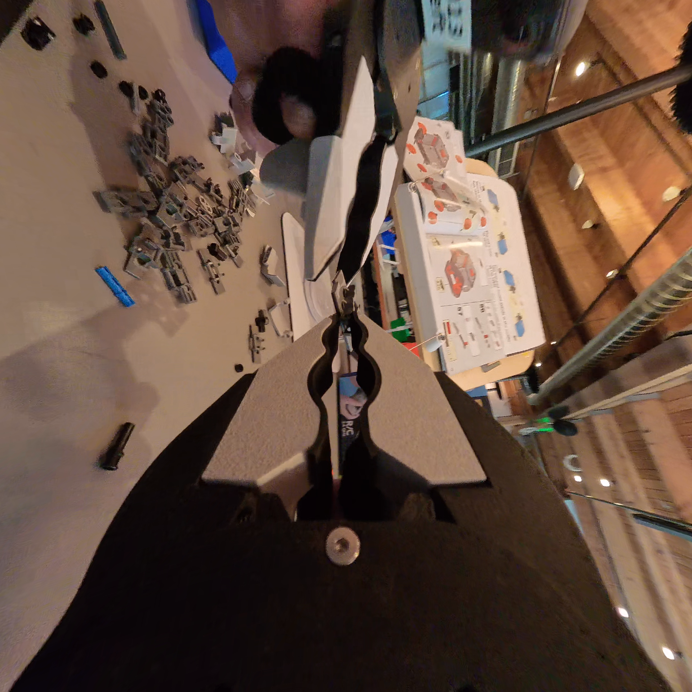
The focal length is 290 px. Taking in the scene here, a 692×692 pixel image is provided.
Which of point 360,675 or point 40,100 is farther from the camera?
point 40,100

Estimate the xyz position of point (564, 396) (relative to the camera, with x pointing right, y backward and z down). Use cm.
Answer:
(361.4, -479.2, 84.2)

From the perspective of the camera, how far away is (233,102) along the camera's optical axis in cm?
17.1

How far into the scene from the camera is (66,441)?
0.134 m

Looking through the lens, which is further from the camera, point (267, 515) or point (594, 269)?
point (594, 269)

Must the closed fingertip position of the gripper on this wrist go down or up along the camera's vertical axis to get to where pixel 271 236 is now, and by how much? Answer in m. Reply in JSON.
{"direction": "up", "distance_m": 0.123}

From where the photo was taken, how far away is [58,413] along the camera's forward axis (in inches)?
5.24

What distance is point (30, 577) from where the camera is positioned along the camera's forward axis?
11.5cm

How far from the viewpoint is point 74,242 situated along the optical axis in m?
0.153

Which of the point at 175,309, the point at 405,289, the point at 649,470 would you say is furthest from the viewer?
the point at 649,470

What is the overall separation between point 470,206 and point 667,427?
4900 mm

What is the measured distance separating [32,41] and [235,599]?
0.862 ft

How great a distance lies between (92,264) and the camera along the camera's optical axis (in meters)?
0.159

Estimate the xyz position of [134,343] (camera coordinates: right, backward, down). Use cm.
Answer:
(-12.6, -17.3, -0.2)

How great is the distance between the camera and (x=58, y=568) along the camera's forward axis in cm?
12.3

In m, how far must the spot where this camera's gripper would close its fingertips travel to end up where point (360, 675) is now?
0.129

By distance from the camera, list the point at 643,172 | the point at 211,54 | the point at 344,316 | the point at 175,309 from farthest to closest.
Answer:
the point at 643,172
the point at 211,54
the point at 175,309
the point at 344,316

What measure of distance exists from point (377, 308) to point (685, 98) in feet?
5.062

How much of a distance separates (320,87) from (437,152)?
354mm

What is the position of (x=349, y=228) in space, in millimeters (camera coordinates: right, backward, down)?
(2, -185, -75)

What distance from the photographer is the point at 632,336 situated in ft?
9.194

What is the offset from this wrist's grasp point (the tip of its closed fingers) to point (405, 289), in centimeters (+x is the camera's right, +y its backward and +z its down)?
(55.3, -256.0, -50.9)

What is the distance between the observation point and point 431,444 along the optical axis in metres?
0.072

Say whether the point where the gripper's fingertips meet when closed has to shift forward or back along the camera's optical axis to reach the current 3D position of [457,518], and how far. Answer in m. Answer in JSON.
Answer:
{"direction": "back", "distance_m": 0.095}

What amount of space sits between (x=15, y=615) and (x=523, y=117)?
6398 millimetres

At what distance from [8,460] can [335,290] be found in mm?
151

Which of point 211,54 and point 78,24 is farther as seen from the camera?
point 211,54
